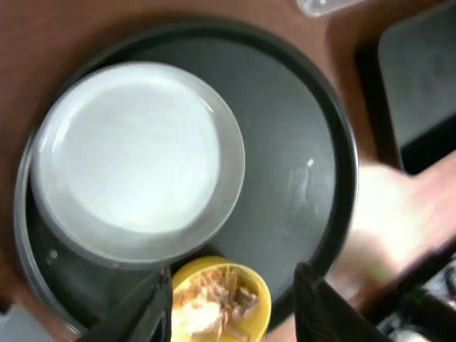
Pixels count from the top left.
**Question:** How far should the end effector advance along its axis to be level with the round black tray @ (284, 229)? In mm, please.
**Answer:** 240 mm

**Question:** The gripper must shift which way to line up with the round black tray, left or right?
**Answer:** Right

